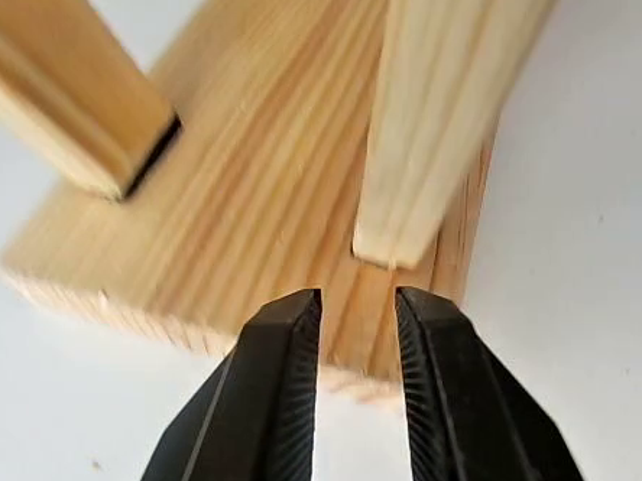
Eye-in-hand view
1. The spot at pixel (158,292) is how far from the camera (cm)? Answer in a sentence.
In camera coordinates, the spot at pixel (158,292) has a depth of 14.0 centimeters.
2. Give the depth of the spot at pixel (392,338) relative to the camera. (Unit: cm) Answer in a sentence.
The range from the camera to the spot at pixel (392,338) is 12.2 centimeters.
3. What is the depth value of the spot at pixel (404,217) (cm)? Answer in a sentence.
The camera sees the spot at pixel (404,217) at a depth of 11.5 centimeters.
